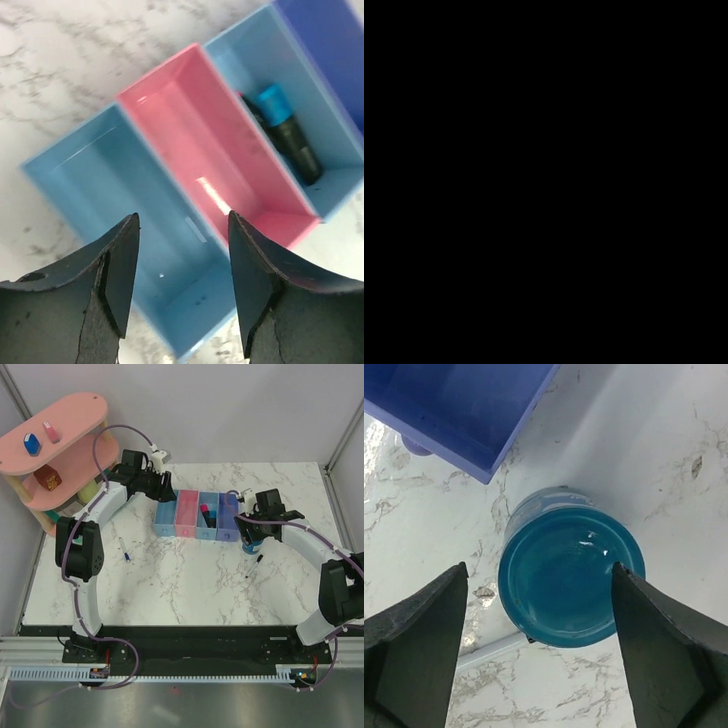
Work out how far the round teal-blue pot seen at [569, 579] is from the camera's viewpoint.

16.0 cm

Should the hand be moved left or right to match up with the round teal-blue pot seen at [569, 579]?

Right

